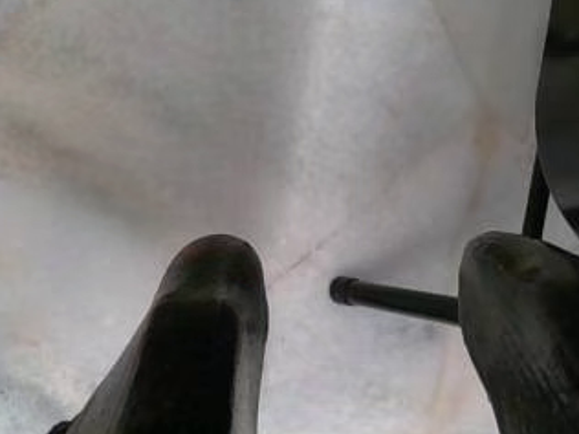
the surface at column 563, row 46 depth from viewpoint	25.6 cm
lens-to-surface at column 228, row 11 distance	65.8 cm
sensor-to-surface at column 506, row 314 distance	8.5 cm
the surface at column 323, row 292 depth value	65.3 cm
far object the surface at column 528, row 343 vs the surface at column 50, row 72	the surface at column 50, row 72
